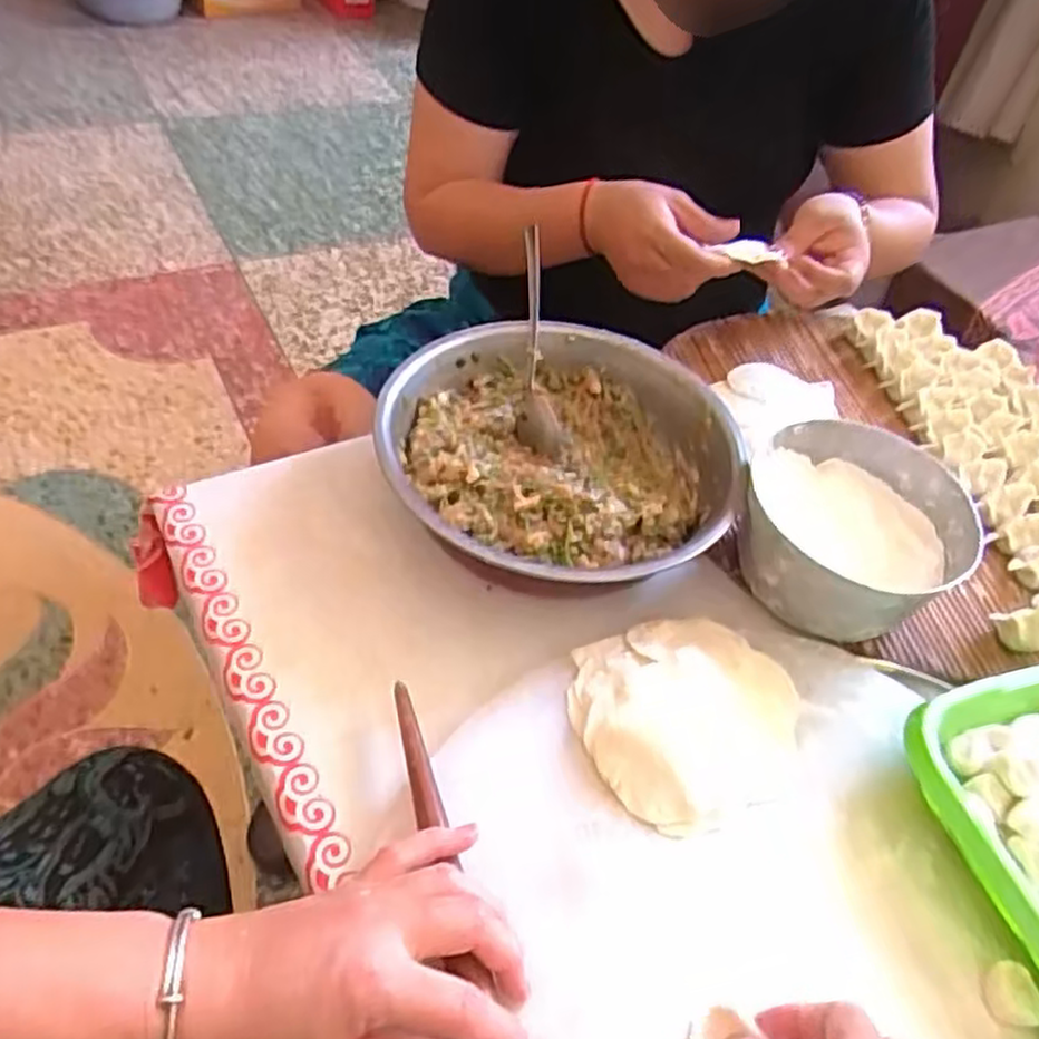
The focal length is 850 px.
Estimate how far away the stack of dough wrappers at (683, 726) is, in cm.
48.7
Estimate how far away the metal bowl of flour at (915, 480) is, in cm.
56.1
